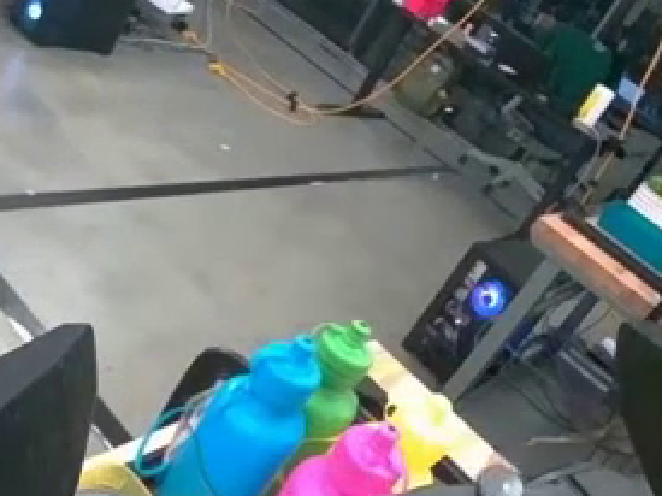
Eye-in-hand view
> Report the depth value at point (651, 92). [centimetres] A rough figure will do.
Maybe 482 centimetres.
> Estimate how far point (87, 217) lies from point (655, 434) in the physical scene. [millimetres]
Approximately 2685 millimetres.
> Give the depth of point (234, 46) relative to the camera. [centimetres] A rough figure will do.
The depth is 524 centimetres.
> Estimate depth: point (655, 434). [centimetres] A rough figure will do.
The depth is 10 centimetres.
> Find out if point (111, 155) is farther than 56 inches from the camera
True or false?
True
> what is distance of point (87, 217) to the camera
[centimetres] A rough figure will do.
263 centimetres from the camera.
